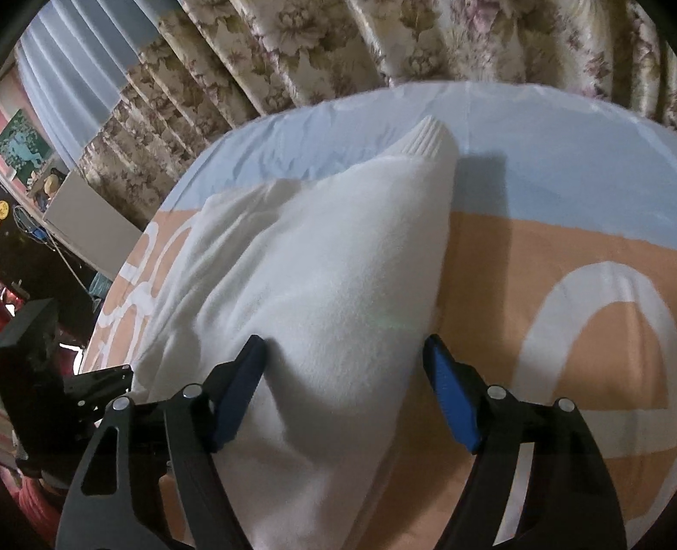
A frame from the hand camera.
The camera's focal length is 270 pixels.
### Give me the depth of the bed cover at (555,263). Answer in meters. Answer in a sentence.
The bed cover at (555,263) lies at roughly 0.121 meters from the camera.

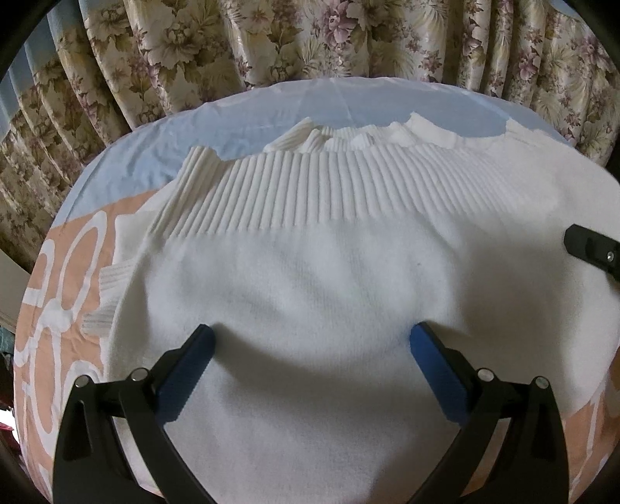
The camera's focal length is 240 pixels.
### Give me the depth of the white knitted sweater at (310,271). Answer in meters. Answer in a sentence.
The white knitted sweater at (310,271) lies at roughly 0.126 meters from the camera.

